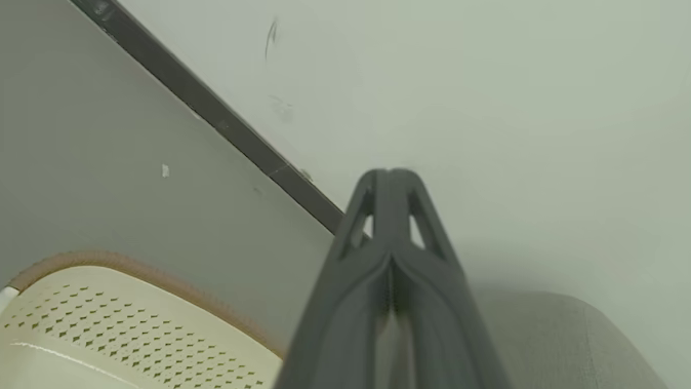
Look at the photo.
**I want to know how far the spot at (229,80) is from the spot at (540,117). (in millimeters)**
approx. 394 millimeters

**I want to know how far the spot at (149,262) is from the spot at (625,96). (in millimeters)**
approx. 558 millimeters

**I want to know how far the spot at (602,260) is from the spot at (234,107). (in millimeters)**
approx. 580 millimeters

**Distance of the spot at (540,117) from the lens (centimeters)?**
approx. 57.6 centimeters

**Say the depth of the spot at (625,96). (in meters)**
approx. 0.528 meters

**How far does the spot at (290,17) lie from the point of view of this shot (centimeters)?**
approx. 56.0 centimeters

